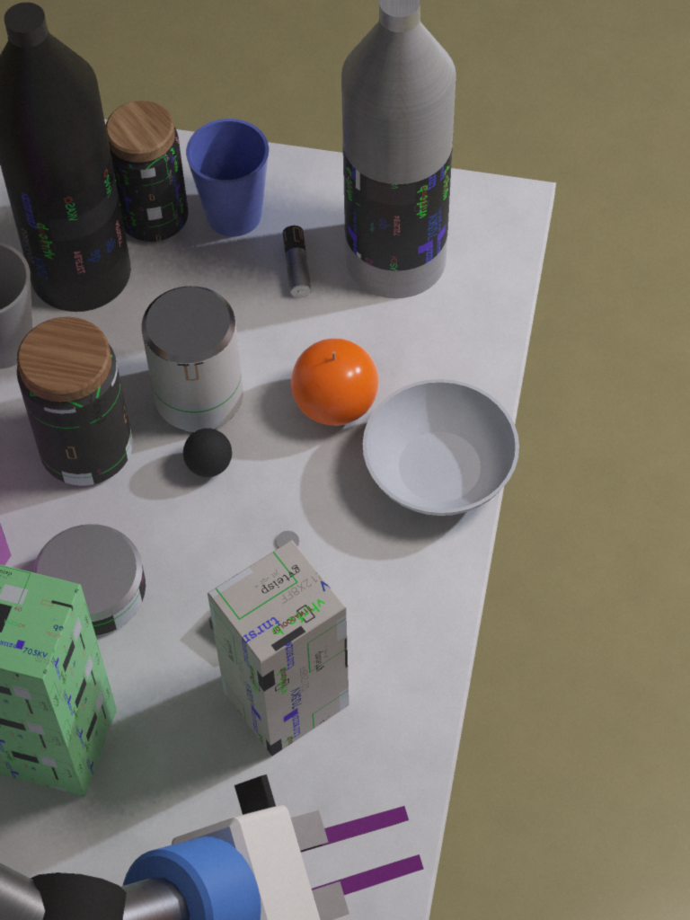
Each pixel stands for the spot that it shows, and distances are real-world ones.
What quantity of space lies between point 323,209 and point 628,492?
69.5cm

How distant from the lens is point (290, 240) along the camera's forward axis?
1.67m

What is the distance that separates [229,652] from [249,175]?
1.469ft

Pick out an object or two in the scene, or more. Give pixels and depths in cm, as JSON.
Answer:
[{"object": "bottle", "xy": [397, 154], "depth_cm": 149.4}]

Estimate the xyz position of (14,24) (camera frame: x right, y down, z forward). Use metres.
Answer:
(-0.241, -0.317, 1.408)

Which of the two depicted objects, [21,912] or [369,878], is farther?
[369,878]

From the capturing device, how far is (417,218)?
156.9 cm

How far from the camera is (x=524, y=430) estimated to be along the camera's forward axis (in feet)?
7.53

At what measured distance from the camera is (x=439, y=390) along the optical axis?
1575 millimetres

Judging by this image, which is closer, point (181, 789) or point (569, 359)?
point (181, 789)

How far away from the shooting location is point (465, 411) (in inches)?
62.16

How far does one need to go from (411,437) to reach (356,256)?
0.555 feet

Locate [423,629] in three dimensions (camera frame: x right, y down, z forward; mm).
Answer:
(61, 131, 1499)

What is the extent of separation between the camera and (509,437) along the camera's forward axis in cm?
155.1

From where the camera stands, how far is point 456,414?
1.58 meters

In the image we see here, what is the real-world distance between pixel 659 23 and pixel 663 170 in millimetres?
254

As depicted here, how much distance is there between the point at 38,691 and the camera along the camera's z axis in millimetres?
1271

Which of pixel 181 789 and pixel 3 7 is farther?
pixel 3 7
